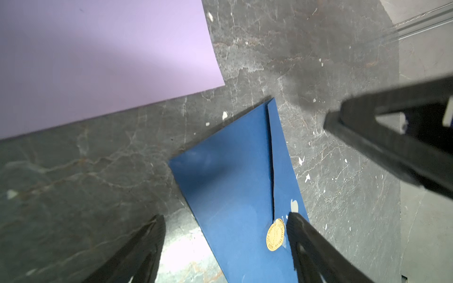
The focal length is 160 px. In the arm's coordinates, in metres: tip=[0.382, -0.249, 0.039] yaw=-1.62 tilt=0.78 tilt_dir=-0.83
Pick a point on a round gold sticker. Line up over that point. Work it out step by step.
Round gold sticker: at (276, 233)
Going straight down, the gripper lands at: (208, 211)
Gap right in the picture ≈ 0.075 m
Gap up in the picture ≈ -0.036 m
Picture right, in the arm's axes = (cos(yaw), sin(yaw)) = (cos(-1.62), sin(-1.62)) = (-0.049, -0.999)
Picture up, in the arm's axes = (-sin(yaw), cos(yaw)) = (0.999, -0.049)
Move = gap right × picture right + gap up × picture up = 0.075 × (-0.049, -0.999) + (-0.036) × (0.999, -0.049) = (-0.040, -0.073) m
New position = tip + move = (0.382, -0.249) + (-0.040, -0.073) = (0.342, -0.322) m
Length of the move = √((-0.040)² + (-0.073)²) = 0.083 m
Lined up to begin with (within 0.02 m)? 0.083 ≥ 0.02, so no
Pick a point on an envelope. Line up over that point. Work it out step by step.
Envelope: at (235, 176)
Going straight down, the gripper lands at: (208, 211)
Gap right in the picture ≈ 0.024 m
Gap up in the picture ≈ 0.021 m
Picture right, in the arm's axes = (cos(yaw), sin(yaw)) = (cos(-1.62), sin(-1.62)) = (-0.049, -0.999)
Picture up, in the arm's axes = (-sin(yaw), cos(yaw)) = (0.999, -0.049)
Move = gap right × picture right + gap up × picture up = 0.024 × (-0.049, -0.999) + 0.021 × (0.999, -0.049) = (0.020, -0.025) m
New position = tip + move = (0.382, -0.249) + (0.020, -0.025) = (0.402, -0.274) m
Length of the move = √(0.020² + (-0.025)²) = 0.032 m
Lined up to begin with (within 0.02 m)? 0.032 ≥ 0.02, so no
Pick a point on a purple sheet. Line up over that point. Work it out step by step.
Purple sheet: at (93, 58)
Going straight down, the gripper lands at: (208, 211)
Gap right in the picture ≈ -0.066 m
Gap up in the picture ≈ 0.086 m
Picture right, in the arm's axes = (cos(yaw), sin(yaw)) = (cos(-1.62), sin(-1.62)) = (-0.049, -0.999)
Picture up, in the arm's axes = (-sin(yaw), cos(yaw)) = (0.999, -0.049)
Move = gap right × picture right + gap up × picture up = -0.066 × (-0.049, -0.999) + 0.086 × (0.999, -0.049) = (0.089, 0.062) m
New position = tip + move = (0.382, -0.249) + (0.089, 0.062) = (0.471, -0.187) m
Length of the move = √(0.089² + 0.062²) = 0.108 m
Lined up to begin with (within 0.02 m)? 0.108 ≥ 0.02, so no
